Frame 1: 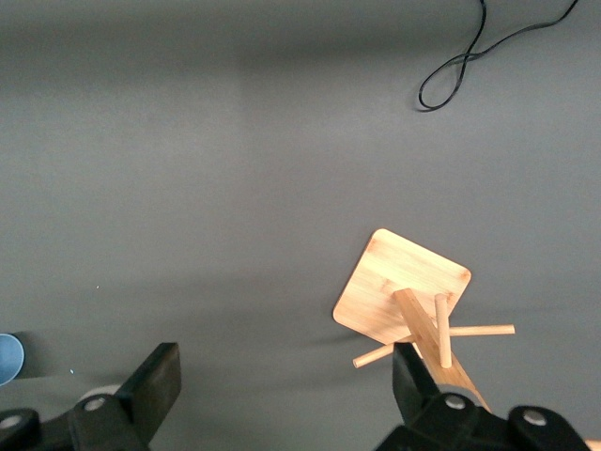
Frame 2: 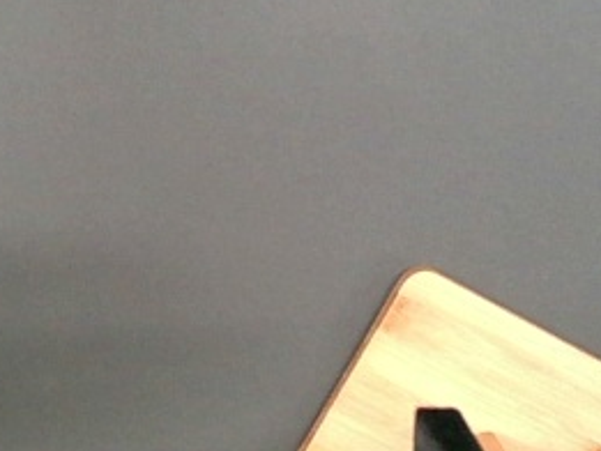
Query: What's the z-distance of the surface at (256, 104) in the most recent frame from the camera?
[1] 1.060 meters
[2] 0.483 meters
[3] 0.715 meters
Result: 2
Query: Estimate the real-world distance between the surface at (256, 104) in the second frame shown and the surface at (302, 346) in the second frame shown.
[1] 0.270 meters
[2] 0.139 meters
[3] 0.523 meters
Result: 2
